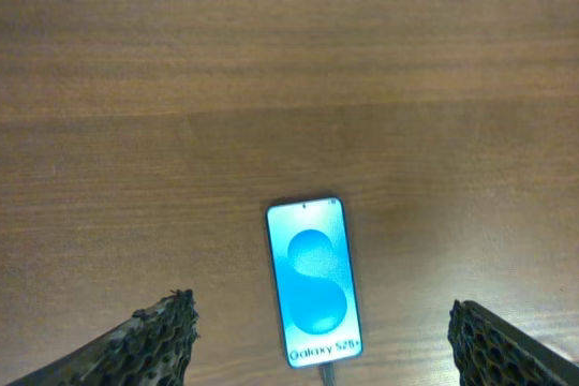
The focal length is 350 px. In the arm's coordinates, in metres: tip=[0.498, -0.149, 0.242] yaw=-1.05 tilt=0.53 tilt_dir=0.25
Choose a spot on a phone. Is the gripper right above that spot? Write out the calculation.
Phone: pixel (308, 231)
Where the gripper would land: (287, 242)
Gap right in the picture: about 0.019 m
Gap up in the picture: about 0.012 m
Picture right, in the arm's axes = (cos(yaw), sin(yaw)) = (cos(-1.05), sin(-1.05)) = (0.498, -0.867)
Picture up, in the arm's axes = (-sin(yaw), cos(yaw)) = (0.867, 0.498)
Move = gap right * picture right + gap up * picture up = 0.019 * (0.498, -0.867) + 0.012 * (0.867, 0.498) = (0.020, -0.010) m
Target = tip + move = (0.498, -0.149) + (0.020, -0.010) = (0.518, -0.159) m
Length of the move = sqrt(0.020^2 + (-0.010)^2) = 0.022 m
Lined up (within 0.02 m)? 0.022 >= 0.02, so no
